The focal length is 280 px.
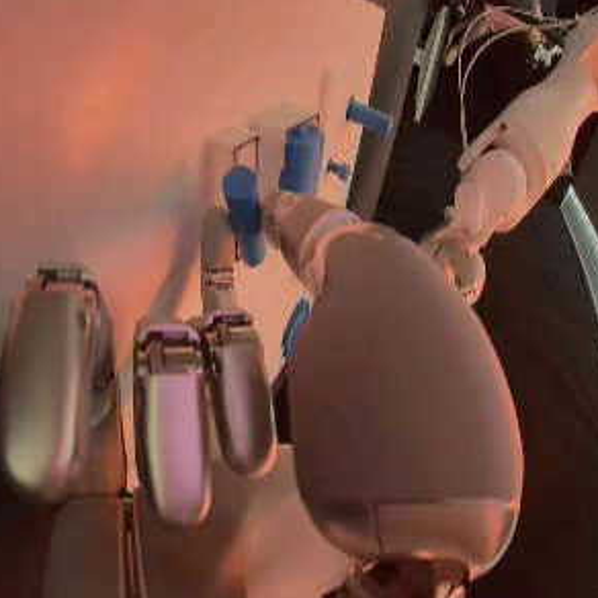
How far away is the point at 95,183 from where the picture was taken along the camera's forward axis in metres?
0.072

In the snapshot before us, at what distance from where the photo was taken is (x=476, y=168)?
1.093 ft

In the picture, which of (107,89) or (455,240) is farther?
(455,240)

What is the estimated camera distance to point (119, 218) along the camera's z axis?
8.7 cm

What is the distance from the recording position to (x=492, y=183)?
31.6 cm

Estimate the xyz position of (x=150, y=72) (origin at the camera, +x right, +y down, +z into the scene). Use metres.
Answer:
(-0.050, -0.063, 0.074)

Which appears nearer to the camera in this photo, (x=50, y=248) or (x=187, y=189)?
(x=50, y=248)

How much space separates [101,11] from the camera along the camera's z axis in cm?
4.9

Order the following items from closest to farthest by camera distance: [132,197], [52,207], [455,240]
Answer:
[52,207], [132,197], [455,240]

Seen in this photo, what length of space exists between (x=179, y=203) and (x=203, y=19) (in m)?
0.064

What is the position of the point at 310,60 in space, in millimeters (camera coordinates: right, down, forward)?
(10, -129, 161)

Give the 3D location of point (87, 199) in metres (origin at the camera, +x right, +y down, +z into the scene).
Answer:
(-0.069, -0.026, 0.072)

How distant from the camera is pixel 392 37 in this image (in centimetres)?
31.7

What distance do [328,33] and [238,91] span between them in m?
0.103

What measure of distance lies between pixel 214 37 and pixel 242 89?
0.029 metres

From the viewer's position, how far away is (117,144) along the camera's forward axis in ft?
0.245

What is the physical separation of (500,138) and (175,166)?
0.445m

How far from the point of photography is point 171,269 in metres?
0.123

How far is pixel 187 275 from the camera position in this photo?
137 millimetres

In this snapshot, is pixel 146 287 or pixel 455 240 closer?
pixel 146 287

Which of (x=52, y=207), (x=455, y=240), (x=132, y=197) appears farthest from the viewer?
(x=455, y=240)

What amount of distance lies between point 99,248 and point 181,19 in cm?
7.4

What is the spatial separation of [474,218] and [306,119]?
0.296 m
